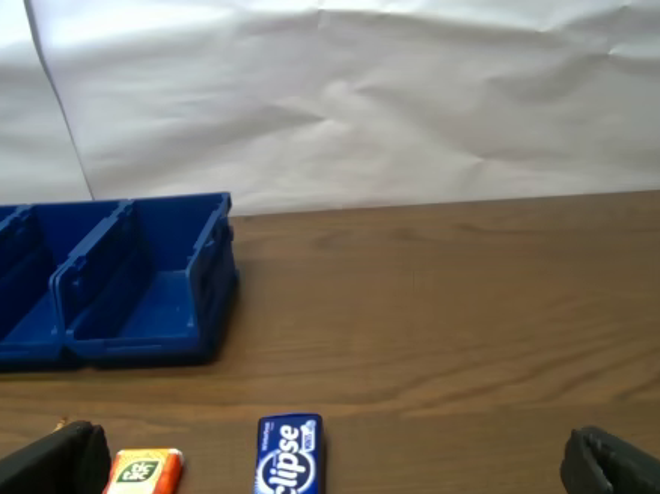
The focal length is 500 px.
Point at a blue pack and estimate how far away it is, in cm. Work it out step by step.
Position in the image: (290, 464)
Opposite edges: (255, 478), (323, 478)
Span in pixels = 323 − 255 = 68 px
Real span ≈ 3.6 cm
Depth = focal length × real span / span in pixels = 500 × 3.6 / 68 = 26.5 cm
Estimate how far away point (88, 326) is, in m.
0.370
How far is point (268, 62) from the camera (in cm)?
52.5
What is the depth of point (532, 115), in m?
0.571
